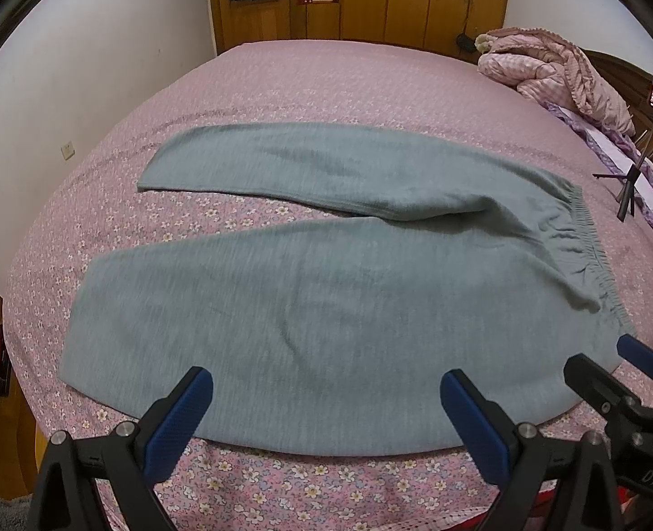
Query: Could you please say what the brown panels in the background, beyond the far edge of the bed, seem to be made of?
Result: Wood
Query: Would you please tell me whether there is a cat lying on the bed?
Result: No, there isn't.
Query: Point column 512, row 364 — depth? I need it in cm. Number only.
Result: 18.0
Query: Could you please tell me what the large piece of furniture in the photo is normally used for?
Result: Sleeping or resting
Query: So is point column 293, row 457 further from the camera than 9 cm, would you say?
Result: yes
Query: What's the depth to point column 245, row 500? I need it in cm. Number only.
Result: 12.5
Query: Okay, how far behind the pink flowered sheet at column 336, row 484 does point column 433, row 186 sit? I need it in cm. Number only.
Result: 15.5
